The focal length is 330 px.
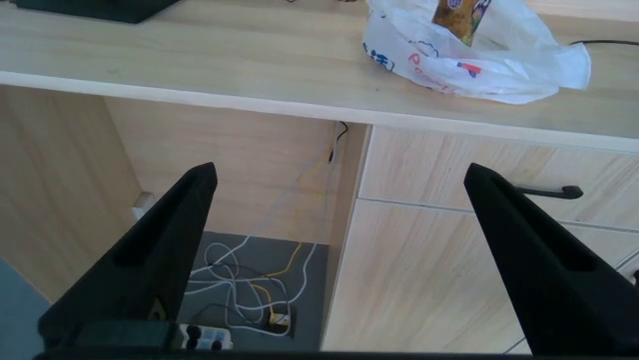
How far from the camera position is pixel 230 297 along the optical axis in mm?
1168

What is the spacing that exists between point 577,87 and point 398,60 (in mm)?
196

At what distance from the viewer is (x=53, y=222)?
33.41 inches

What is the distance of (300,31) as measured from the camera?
554 millimetres

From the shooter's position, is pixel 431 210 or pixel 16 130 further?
pixel 16 130

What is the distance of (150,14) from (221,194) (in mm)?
704

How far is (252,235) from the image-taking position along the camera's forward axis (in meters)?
1.331

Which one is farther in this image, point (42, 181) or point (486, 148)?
point (42, 181)

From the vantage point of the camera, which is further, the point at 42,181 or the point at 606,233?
the point at 42,181

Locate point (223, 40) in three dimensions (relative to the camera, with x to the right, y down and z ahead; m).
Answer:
(-0.151, -0.222, 0.507)

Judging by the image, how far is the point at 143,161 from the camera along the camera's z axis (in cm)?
109.6

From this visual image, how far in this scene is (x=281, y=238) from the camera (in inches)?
52.37

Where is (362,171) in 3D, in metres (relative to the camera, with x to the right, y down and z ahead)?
(0.058, -0.017, 0.450)

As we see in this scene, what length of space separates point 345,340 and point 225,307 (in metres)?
0.502

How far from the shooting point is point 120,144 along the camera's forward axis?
103.3 centimetres

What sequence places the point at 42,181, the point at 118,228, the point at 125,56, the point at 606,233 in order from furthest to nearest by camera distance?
the point at 118,228
the point at 42,181
the point at 606,233
the point at 125,56

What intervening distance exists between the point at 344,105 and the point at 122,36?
372 mm

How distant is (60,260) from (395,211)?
93.2 centimetres

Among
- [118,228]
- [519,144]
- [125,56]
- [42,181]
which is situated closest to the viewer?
[519,144]

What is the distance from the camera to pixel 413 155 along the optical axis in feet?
1.392

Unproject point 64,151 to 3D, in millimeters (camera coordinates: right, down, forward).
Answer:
(-662, -84, 840)

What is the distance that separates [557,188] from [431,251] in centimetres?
20.6

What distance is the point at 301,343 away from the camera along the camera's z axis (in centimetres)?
108.1
